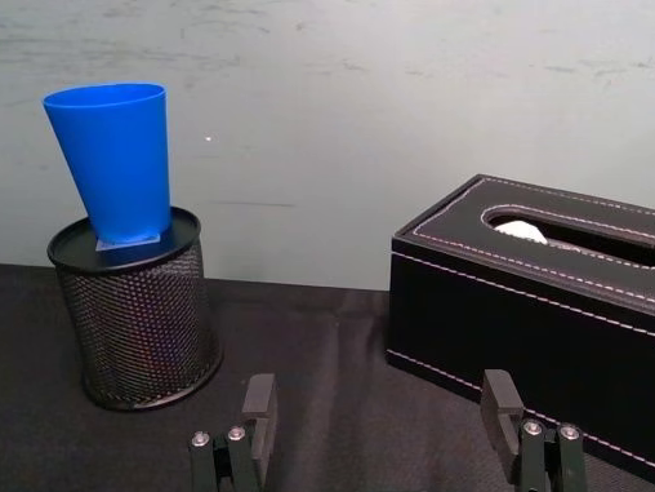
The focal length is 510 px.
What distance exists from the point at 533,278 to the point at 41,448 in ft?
0.909

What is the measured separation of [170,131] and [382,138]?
279 millimetres

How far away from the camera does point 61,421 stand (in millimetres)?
302

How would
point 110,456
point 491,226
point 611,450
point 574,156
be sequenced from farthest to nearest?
point 574,156
point 491,226
point 110,456
point 611,450

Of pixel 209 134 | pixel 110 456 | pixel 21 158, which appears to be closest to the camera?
pixel 110 456

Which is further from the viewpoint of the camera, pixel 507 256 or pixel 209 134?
pixel 209 134

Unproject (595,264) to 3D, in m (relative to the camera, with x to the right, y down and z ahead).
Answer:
(0.137, 0.009, 0.256)

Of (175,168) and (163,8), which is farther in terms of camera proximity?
(175,168)

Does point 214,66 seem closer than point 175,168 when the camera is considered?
Yes

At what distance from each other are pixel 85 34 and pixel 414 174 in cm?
44.6

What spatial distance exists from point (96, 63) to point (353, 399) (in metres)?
0.562

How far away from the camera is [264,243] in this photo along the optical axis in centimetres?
72.6

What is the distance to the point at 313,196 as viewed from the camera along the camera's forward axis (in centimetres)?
67.4

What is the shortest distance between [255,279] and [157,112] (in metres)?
0.505

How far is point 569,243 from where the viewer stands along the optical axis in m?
0.305

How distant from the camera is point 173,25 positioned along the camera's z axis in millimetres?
601

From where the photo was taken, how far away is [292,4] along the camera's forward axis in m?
0.562

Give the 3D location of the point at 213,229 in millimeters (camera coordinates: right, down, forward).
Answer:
(-163, -25, 732)

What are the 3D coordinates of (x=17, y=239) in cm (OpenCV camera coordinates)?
(-49.3, -1.1, 81.6)

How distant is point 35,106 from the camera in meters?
0.692

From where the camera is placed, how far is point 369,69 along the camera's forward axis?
57.9 centimetres

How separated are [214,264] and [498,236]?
21.56 inches

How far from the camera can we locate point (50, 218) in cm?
78.2
